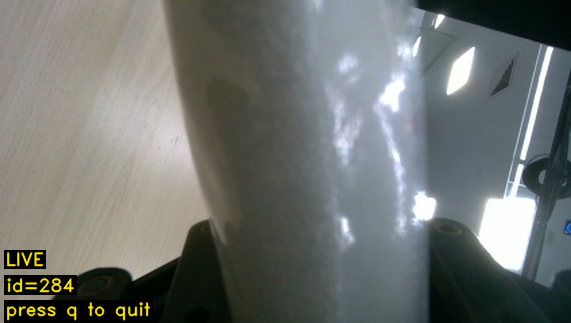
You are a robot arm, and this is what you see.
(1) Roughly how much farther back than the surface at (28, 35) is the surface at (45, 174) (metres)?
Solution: 0.033 m
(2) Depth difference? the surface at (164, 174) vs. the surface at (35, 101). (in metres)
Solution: 0.180 m
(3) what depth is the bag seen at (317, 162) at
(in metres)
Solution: 0.060 m
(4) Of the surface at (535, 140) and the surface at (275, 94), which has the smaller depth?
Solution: the surface at (275, 94)
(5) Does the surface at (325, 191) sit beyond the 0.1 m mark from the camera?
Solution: no
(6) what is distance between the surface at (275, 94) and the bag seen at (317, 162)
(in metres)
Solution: 0.016 m
